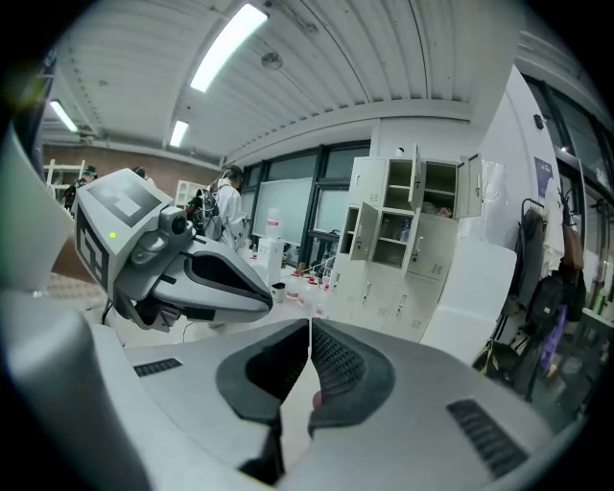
### Next: the lockers at (393, 250) or the surface at (390, 341), which is closer to the camera? Tell me briefly.
The surface at (390, 341) is nearer the lens.

### What's the depth of the surface at (304, 207) in this frame? Tell me briefly.
I'd estimate 2.58 metres.

### Report the depth value at the surface at (181, 201). Tell me briefly.
Close to 3.40 metres.

